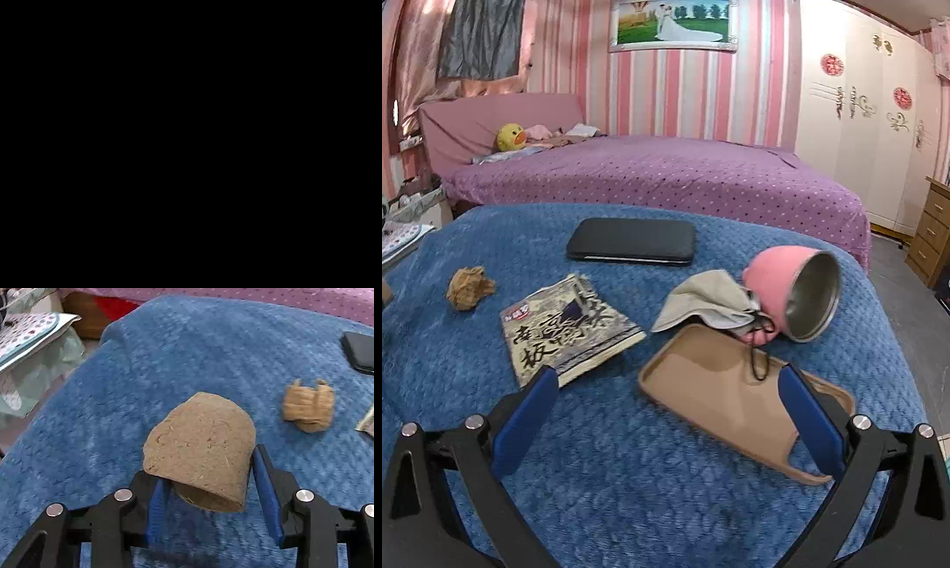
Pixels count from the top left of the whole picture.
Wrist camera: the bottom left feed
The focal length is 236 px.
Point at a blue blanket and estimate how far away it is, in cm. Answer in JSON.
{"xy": [214, 350], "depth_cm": 28.4}
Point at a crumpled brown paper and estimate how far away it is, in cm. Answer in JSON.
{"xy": [308, 405], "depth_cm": 18.8}
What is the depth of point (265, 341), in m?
0.303
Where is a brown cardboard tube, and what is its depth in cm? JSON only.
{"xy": [200, 453], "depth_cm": 10.0}
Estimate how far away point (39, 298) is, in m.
0.897
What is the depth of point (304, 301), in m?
0.824
